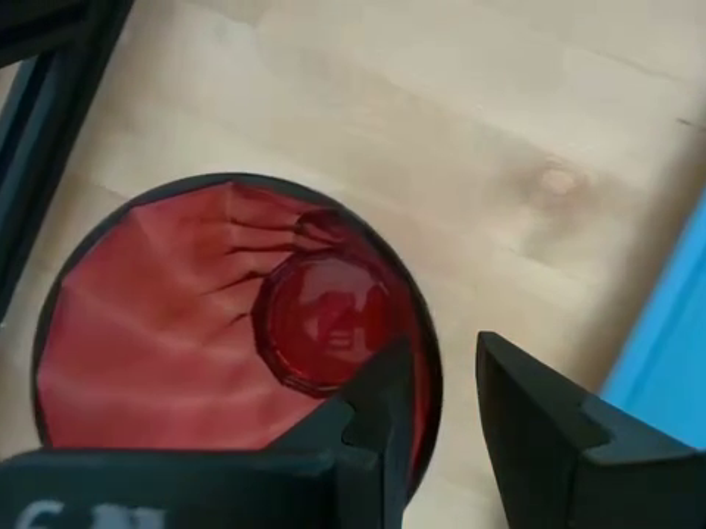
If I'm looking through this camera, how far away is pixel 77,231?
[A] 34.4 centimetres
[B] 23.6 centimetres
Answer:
B
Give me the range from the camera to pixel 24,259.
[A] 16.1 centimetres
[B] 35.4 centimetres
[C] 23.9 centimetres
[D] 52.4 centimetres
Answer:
C
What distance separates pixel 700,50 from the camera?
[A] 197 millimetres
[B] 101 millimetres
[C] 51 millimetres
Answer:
A
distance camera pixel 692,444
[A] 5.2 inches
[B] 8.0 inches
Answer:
B
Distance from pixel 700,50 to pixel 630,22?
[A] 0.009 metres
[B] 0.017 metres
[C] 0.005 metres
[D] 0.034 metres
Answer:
D
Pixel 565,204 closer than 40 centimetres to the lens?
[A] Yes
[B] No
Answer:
A
